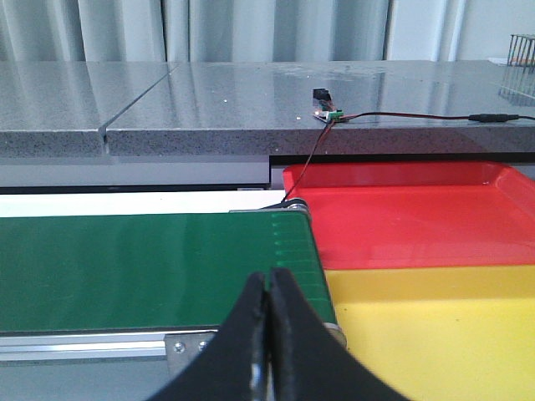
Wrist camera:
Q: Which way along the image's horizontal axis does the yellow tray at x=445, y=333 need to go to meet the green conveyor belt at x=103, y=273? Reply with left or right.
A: Left
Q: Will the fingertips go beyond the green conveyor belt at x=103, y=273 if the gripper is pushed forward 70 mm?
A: No
